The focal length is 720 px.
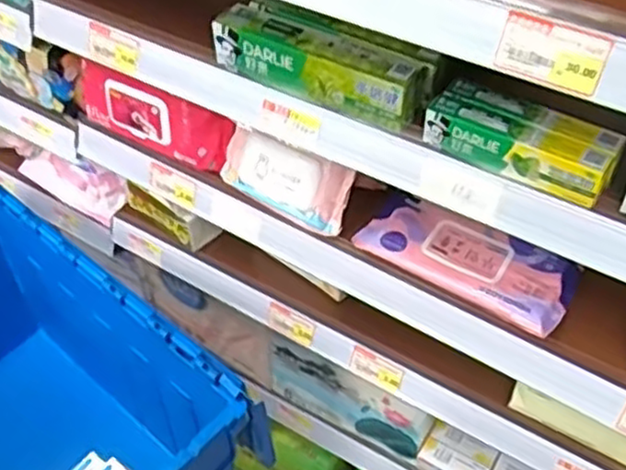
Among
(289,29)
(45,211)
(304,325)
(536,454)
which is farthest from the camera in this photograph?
(45,211)

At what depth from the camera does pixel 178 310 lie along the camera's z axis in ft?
4.187

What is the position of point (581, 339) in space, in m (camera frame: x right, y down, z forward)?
(0.255, 0.099, 0.681)

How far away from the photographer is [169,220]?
102.4 cm

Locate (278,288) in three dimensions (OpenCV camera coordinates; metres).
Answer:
(-0.049, 0.077, 1.031)

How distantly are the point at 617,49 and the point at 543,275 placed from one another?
0.315m

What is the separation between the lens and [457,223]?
0.769 meters

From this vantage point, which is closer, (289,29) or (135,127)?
(289,29)

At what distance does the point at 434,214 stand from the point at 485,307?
12.3 cm

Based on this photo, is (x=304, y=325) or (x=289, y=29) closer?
(x=289, y=29)

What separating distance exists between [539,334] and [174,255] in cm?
58.0

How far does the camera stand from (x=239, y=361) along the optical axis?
1203 millimetres

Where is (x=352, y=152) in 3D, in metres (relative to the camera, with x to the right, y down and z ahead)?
(0.036, -0.075, 0.656)

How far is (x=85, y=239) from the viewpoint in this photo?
120.7 cm

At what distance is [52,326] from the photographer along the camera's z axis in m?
1.397

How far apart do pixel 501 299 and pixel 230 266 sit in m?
0.458

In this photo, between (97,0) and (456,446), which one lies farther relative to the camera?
(456,446)

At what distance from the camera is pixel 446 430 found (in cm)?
108.4

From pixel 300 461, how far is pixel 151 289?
405 mm

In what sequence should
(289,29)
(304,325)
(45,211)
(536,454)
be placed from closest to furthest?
1. (289,29)
2. (536,454)
3. (304,325)
4. (45,211)

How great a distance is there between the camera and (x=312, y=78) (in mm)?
645

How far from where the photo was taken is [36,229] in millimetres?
1082

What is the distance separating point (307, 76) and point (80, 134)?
447 mm
